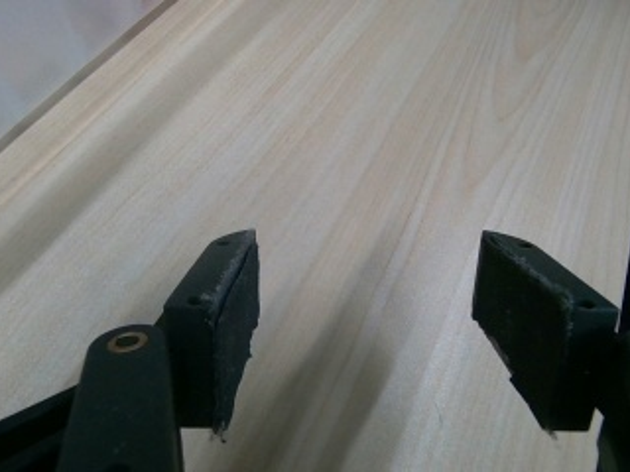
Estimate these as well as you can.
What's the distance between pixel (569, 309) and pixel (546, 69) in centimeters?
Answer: 17.3 cm
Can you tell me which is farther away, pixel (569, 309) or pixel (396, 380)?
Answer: Pixel (396, 380)
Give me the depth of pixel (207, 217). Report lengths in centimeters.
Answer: 13.5 cm
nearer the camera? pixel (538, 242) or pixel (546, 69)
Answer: Pixel (538, 242)
